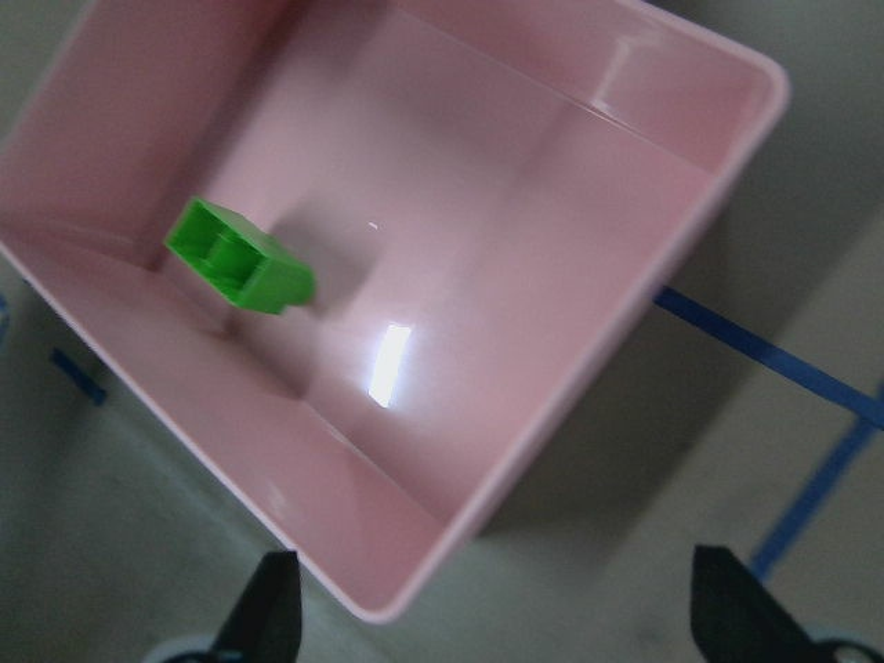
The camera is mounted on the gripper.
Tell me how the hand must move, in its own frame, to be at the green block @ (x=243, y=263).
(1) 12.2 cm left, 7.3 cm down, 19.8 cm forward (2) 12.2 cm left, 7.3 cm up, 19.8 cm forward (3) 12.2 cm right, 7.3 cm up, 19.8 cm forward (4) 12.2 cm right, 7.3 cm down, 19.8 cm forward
2
